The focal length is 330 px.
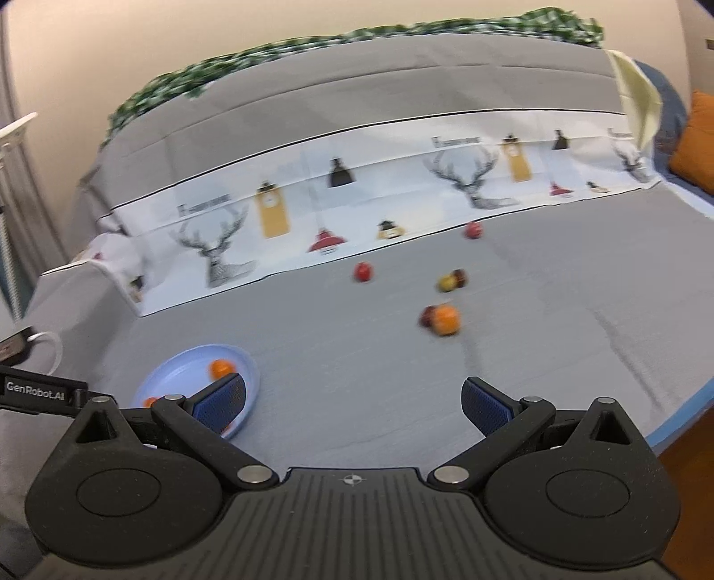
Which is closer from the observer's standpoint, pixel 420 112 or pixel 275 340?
pixel 275 340

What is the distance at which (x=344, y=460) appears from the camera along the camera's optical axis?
12.14 inches

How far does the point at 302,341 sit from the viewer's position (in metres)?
0.472

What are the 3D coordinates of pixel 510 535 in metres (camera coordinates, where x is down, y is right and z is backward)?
(0.037, 0.025, -0.039)

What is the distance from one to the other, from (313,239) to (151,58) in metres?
0.738

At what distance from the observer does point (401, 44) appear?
61.5cm

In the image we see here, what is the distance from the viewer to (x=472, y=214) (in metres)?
0.679

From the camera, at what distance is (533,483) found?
50 millimetres

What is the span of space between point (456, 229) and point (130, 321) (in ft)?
2.306

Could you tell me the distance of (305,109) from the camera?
0.646 meters

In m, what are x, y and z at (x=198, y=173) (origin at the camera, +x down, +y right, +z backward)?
(-0.288, -0.356, -0.667)

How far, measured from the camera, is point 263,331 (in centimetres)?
50.9

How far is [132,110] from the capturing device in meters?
0.638

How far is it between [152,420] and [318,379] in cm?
33.5

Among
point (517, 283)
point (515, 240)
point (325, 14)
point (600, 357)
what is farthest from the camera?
point (325, 14)

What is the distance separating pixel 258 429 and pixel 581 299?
473mm

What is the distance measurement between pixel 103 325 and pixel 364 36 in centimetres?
89.0

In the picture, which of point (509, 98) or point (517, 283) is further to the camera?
point (509, 98)

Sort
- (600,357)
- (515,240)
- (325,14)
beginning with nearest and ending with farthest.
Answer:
1. (600,357)
2. (515,240)
3. (325,14)

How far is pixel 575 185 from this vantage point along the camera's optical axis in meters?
0.709

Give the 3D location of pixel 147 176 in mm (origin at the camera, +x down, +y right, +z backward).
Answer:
(-292, -491, -642)

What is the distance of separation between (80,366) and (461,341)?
589mm
